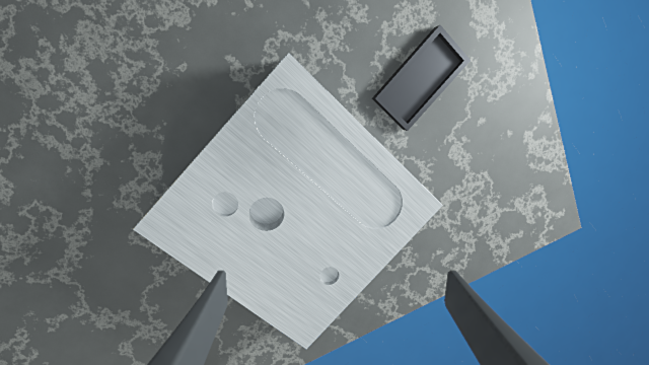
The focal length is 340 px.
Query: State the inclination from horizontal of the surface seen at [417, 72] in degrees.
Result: 0
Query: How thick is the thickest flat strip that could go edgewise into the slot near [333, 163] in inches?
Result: 2.1
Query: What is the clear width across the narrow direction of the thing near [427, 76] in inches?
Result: 1.6
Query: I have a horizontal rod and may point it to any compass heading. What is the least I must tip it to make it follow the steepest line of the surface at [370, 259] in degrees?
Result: 0
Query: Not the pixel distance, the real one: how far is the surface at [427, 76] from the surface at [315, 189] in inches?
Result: 7.2
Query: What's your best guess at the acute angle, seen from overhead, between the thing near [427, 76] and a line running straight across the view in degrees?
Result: 48
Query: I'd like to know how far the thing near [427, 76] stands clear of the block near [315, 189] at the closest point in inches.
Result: 1.5
